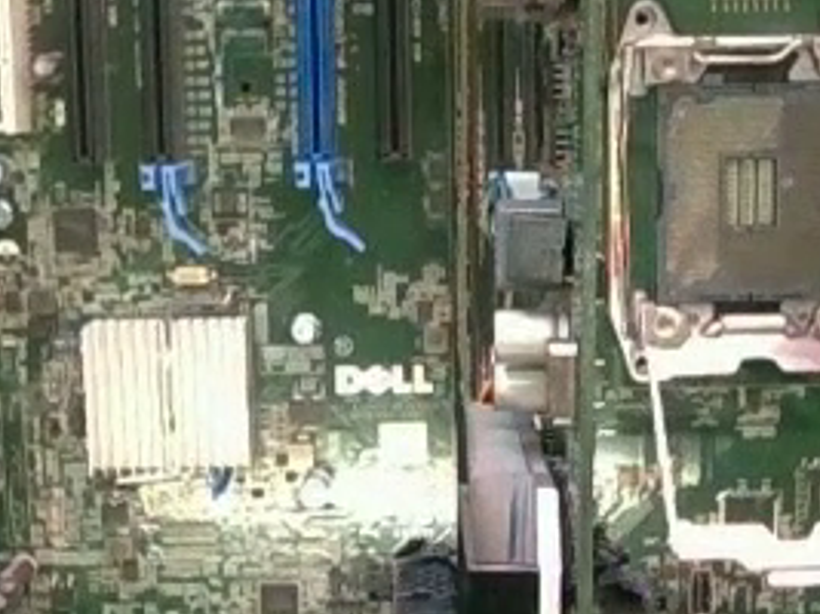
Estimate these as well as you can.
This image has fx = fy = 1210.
- the white heatsink at x=167, y=379 real width: 0.045 m
- the white heatsink at x=167, y=379 observed depth: 0.326 m
